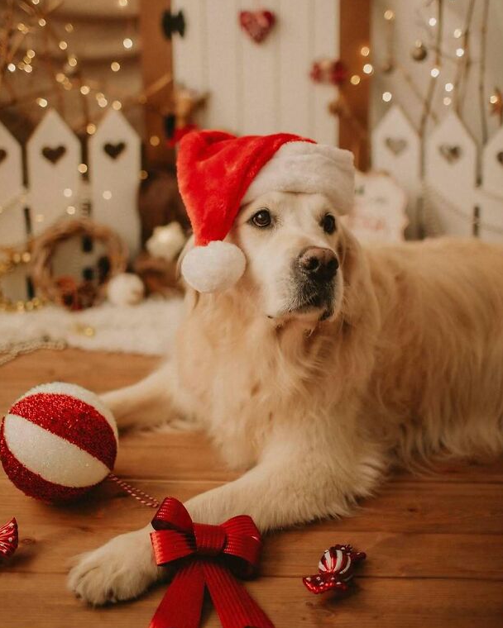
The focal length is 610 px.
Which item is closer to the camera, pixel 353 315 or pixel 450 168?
pixel 353 315

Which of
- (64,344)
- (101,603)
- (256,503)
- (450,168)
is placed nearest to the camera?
(101,603)

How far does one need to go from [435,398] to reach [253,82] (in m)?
2.45

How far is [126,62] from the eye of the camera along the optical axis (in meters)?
3.70

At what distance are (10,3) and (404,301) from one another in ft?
8.76

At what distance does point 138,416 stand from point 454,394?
3.49 feet

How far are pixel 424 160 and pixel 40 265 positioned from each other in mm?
2238

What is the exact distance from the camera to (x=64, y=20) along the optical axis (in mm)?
3573

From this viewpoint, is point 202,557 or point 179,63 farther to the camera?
point 179,63

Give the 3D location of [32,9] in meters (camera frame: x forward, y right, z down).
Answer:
(3.25, -1.18, -1.64)

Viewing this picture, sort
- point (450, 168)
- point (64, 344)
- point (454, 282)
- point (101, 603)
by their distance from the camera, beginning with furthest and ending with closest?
point (450, 168) > point (64, 344) > point (454, 282) > point (101, 603)

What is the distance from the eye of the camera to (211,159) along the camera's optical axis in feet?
5.23

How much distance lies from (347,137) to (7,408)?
255 cm

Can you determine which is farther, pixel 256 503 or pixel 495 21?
pixel 495 21

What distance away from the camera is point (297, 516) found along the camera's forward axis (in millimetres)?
1556

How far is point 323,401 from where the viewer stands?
1.70 metres

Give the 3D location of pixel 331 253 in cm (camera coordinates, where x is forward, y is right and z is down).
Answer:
(147, 19, -15)

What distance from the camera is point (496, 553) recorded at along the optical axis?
146 centimetres

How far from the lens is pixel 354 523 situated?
62.7 inches

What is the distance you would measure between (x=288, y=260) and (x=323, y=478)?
1.96 feet

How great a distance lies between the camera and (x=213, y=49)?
3.63 metres

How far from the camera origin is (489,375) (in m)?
2.10

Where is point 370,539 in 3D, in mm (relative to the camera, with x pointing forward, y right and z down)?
(1523, 293, 557)
